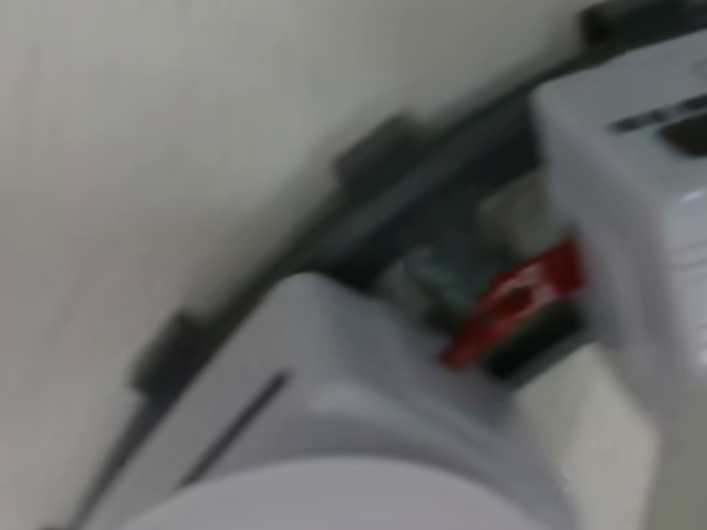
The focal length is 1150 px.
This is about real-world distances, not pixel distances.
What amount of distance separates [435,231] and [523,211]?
1.7 cm

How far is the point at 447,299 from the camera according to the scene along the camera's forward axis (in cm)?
19.9

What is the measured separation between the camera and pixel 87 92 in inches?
7.41

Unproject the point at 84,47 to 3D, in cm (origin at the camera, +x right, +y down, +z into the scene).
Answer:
(-4.4, -3.5, 18.5)

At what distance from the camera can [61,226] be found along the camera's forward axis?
0.649ft

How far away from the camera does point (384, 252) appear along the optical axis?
19.5cm

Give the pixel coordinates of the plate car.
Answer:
(350, 492)

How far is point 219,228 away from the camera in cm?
20.4

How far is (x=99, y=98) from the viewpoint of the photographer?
0.189m

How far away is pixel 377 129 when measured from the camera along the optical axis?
0.201 m

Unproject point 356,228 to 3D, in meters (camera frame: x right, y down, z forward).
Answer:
(0.001, -0.006, 0.194)

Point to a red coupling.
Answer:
(516, 301)

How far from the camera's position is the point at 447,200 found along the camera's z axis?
7.58 inches
